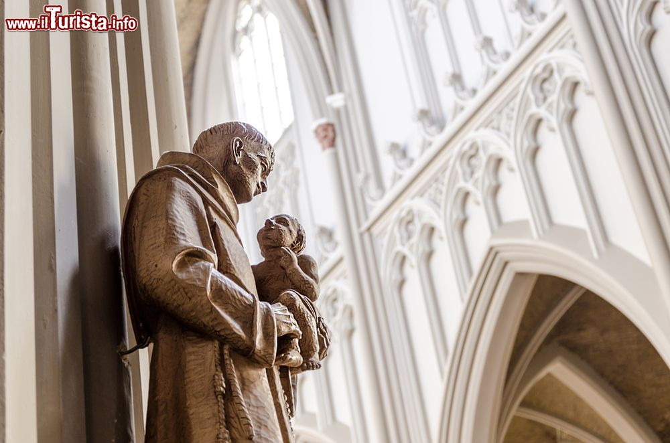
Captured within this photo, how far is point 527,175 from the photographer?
6.34 meters

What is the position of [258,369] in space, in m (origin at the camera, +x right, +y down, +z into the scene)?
(-0.13, 0.26, 1.53)

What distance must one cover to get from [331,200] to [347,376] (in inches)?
80.5

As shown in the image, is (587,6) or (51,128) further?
(587,6)

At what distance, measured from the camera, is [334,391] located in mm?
8820

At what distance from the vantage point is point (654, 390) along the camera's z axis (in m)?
9.86

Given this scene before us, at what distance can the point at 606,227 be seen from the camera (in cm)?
569

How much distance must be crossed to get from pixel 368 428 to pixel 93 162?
6.57 meters

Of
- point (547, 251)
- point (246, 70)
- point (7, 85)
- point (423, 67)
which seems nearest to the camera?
point (7, 85)

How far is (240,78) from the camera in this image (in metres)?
12.3

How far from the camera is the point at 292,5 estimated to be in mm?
10055

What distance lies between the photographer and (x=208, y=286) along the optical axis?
148 cm

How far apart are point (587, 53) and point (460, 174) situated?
1.69 metres

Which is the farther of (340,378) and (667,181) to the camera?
(340,378)

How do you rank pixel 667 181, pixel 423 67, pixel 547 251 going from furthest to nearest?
pixel 423 67, pixel 547 251, pixel 667 181

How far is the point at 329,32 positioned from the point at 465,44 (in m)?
2.65

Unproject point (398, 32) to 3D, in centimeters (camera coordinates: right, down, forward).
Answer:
(60, -179, 832)

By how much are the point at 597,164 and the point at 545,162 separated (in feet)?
1.74

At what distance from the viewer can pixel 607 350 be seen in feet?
32.0

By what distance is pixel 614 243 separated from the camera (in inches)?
221

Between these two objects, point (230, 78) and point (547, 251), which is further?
point (230, 78)

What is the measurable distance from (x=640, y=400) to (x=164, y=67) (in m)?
8.84

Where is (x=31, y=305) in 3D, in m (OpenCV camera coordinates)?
(-0.51, 0.14, 1.49)
